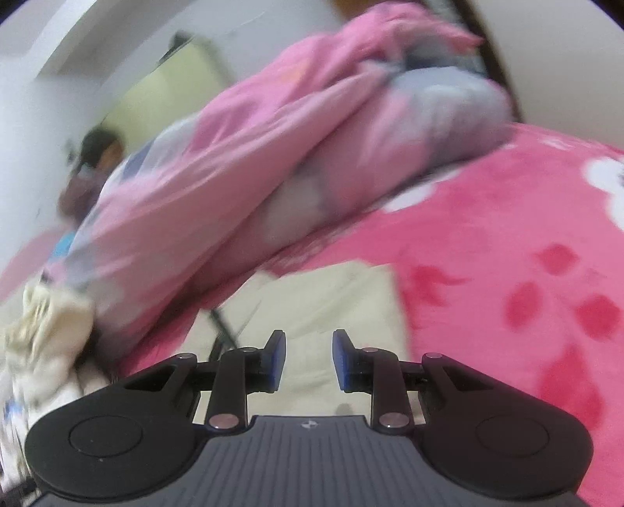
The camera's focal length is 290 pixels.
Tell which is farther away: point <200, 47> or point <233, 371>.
point <200, 47>

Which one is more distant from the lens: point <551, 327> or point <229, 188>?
point <229, 188>

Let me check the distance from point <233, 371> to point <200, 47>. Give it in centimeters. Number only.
226.9

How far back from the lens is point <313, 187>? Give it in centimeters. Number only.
46.7

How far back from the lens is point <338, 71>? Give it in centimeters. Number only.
43.6

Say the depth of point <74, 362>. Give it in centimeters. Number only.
41.7

